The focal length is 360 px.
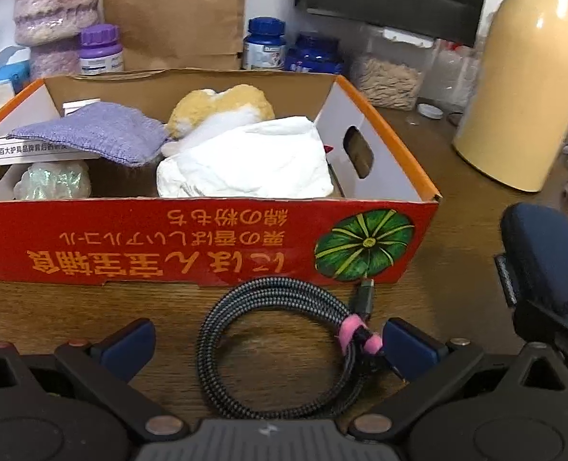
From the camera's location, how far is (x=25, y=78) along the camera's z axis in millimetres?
399

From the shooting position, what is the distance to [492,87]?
1.096ft

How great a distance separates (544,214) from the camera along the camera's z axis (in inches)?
6.20

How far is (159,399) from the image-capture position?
0.154 m

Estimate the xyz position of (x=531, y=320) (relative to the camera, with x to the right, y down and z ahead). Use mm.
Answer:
(118, 42, 136)

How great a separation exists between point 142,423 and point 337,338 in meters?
0.150

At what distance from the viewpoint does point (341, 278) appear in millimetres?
218

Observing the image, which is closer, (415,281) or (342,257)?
(342,257)

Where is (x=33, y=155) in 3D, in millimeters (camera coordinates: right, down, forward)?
(-173, -53, 199)

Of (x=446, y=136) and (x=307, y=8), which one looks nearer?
(x=307, y=8)

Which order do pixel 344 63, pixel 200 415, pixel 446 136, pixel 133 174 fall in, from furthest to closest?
pixel 344 63
pixel 446 136
pixel 133 174
pixel 200 415

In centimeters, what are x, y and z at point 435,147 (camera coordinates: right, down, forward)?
(19.4, -10.6, 41.7)

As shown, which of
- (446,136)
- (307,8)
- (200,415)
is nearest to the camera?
(200,415)

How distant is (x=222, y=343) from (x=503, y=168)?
1.203 feet

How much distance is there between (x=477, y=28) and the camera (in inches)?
15.59

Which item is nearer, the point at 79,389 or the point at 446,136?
the point at 79,389

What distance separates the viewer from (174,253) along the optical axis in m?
0.184

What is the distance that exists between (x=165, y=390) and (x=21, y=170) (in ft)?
0.793

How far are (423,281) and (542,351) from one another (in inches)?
6.49

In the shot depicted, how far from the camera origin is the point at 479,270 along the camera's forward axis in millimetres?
253

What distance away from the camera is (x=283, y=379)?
0.172 m

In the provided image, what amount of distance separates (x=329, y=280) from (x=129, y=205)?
0.409 ft

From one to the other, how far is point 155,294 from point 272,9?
18.81 inches
